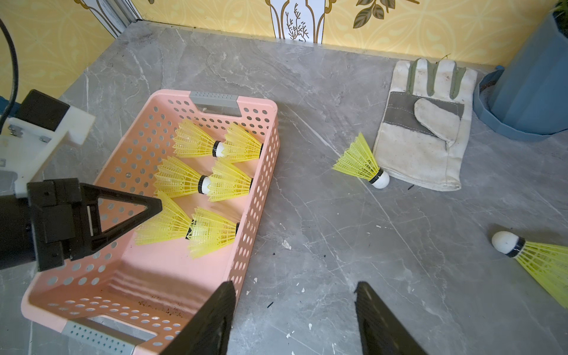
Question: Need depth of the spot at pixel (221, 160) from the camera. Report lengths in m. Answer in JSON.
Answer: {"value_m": 0.299}

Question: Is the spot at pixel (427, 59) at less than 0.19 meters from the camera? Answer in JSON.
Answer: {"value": false}

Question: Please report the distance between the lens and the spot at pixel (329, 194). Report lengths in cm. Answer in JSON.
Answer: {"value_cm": 31.1}

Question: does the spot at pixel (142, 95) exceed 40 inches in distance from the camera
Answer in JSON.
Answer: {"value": false}

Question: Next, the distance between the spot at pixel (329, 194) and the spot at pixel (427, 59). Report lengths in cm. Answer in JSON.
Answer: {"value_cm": 37.0}

